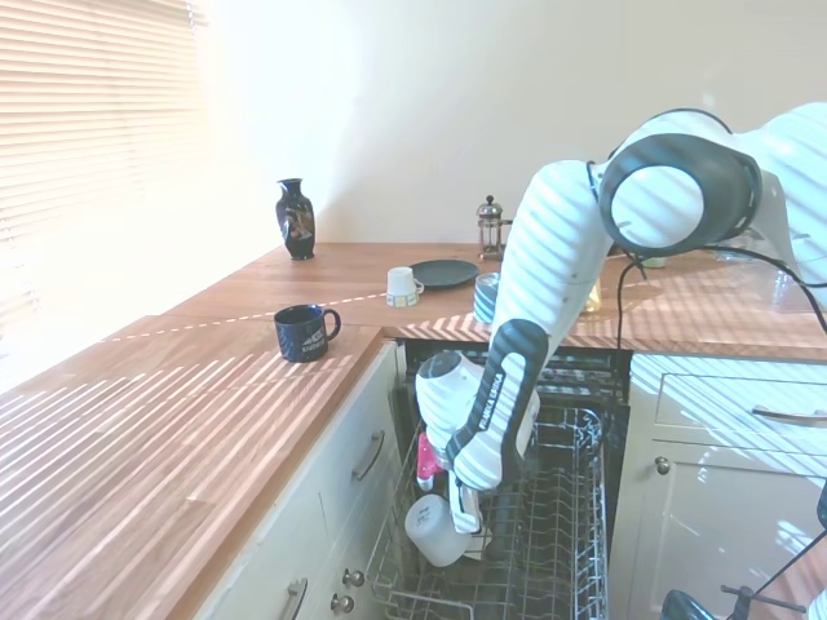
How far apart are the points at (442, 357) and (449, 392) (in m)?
0.058
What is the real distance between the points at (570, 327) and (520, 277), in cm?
8.3
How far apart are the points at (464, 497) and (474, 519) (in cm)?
4.0
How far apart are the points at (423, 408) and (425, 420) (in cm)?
2.3
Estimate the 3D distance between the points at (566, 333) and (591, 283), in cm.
6.8
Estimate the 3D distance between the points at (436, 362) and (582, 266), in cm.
26.6
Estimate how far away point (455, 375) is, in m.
0.726
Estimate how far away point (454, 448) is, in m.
0.772
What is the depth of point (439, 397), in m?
0.729
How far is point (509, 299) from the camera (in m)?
0.632
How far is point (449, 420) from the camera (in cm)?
74.5
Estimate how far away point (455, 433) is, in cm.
76.1
